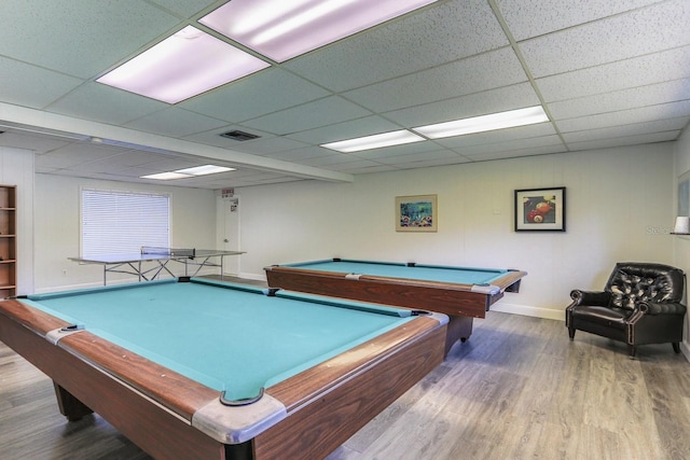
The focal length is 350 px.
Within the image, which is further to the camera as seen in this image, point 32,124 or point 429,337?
point 32,124

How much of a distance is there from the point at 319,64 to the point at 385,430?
2289mm

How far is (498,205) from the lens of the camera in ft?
17.0

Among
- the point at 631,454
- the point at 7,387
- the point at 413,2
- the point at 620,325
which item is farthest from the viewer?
the point at 620,325

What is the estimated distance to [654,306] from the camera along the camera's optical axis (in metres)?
3.25

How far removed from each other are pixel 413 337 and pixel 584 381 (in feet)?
7.22

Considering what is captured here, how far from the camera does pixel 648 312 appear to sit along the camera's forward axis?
3.23 m

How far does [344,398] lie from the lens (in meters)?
1.14

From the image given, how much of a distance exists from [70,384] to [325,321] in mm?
1135

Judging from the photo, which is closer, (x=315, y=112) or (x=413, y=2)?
(x=413, y=2)

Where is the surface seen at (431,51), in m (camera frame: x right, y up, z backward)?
(0.49, 1.01, -2.00)

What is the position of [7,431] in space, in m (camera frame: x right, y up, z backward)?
(-2.05, -1.22, -2.14)

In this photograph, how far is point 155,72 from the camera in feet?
7.52

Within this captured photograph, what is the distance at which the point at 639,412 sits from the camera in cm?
236

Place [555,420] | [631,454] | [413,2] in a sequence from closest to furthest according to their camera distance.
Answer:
1. [413,2]
2. [631,454]
3. [555,420]

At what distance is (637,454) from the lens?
1936mm

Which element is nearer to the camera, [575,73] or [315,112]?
[575,73]

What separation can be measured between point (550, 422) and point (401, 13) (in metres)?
2.55

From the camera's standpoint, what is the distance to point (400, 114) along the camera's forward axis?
3.12 meters

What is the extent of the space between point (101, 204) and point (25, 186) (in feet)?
9.92

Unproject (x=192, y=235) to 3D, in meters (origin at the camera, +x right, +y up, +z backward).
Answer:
(-3.79, -0.13, -8.77)

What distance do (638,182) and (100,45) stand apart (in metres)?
5.39

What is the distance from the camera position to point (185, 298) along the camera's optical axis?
2.50m
